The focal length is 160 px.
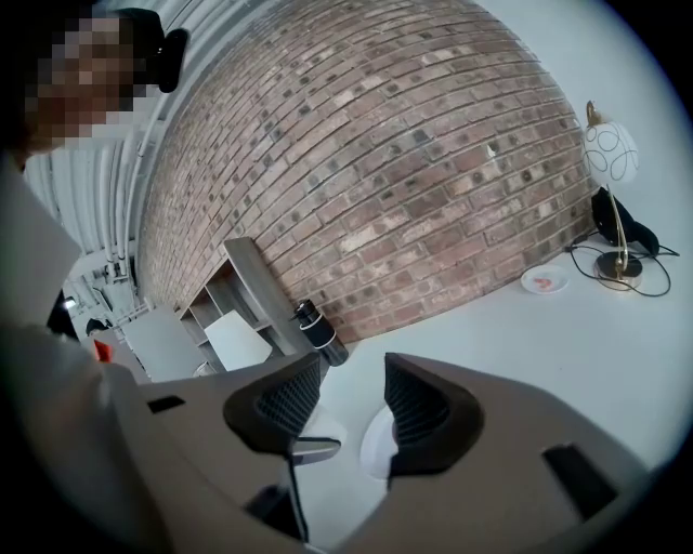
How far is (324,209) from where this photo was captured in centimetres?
48.9

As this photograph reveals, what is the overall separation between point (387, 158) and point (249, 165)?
1.647 feet

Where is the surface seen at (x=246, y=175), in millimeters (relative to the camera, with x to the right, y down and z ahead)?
(-402, -383, 512)

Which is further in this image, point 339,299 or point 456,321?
point 339,299

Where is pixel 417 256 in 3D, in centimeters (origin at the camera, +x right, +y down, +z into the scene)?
(19.8, -5.5, 46.9)

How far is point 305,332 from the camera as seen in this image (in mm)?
514

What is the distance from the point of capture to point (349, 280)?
1.802 feet

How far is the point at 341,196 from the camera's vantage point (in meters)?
0.464

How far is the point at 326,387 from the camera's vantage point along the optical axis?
0.459 metres

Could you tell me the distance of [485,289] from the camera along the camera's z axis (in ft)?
1.450

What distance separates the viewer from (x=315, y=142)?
422mm

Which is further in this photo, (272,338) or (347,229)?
(272,338)

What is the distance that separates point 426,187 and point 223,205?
2.585 feet

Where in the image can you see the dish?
(375,444)

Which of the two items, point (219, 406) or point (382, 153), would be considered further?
point (382, 153)

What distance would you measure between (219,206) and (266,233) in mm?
314

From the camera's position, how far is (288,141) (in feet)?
1.433

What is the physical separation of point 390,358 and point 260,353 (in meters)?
0.460
